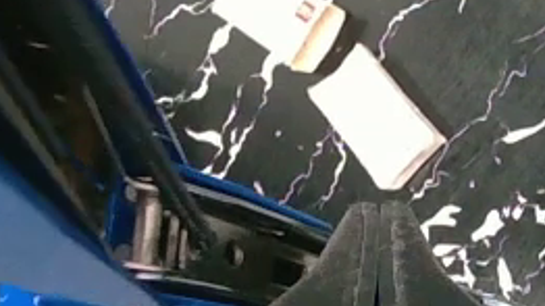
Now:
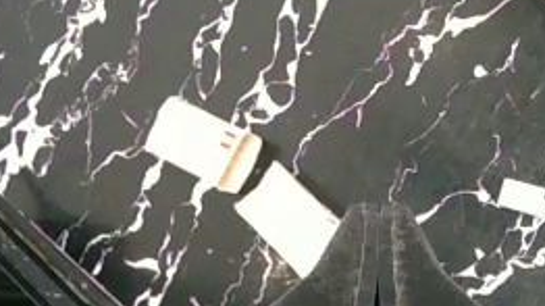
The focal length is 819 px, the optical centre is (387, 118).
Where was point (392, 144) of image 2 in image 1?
[499, 39]
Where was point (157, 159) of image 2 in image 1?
[224, 22]
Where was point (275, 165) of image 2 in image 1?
[358, 47]
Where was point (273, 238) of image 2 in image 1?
[347, 134]
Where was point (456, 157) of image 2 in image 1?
out of view
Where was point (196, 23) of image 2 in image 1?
out of view
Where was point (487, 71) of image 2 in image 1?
out of view
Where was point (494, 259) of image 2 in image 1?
out of view
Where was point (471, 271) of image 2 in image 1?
out of view
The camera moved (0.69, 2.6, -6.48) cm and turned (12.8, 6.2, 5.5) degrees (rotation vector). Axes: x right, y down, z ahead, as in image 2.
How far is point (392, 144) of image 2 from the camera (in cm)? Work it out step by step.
In image 1: (499, 39)
Lens distortion: small
With the camera's turn undone = (499, 39) rotated by (-12.8, -6.2, -5.5) degrees = (410, 216)
Disparity in y = 216 - 144 = 72 px
Pixels from centre = 216 - 118 = 98 px
Depth = (focal length * move down - pixels from centre * move ahead) / disparity = (819 * 2.6 - 98 * (-6.48)) / 72 = (2129.4 - (-635.04)) / 72 = 2764.44 / 72 = 38.4 cm
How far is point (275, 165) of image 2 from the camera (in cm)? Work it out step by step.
In image 1: (358, 47)
Lens distortion: small
With the camera's turn undone = (358, 47) rotated by (-12.8, -6.2, -5.5) degrees = (270, 238)
Disparity in y = 238 - 165 = 73 px
Pixels from centre = 238 - 118 = 120 px
Depth = (focal length * move down - pixels from centre * move ahead) / disparity = (819 * 2.6 - 120 * (-6.48)) / 73 = (2129.4 - (-777.6)) / 73 = 2907 / 73 = 39.8 cm
